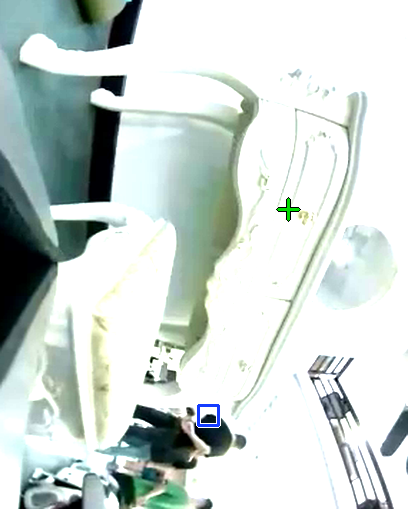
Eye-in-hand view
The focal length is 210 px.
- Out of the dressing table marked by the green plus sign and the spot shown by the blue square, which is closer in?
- I'd say the dressing table marked by the green plus sign.
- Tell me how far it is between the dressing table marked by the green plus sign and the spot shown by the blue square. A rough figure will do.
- It's about 258 cm.
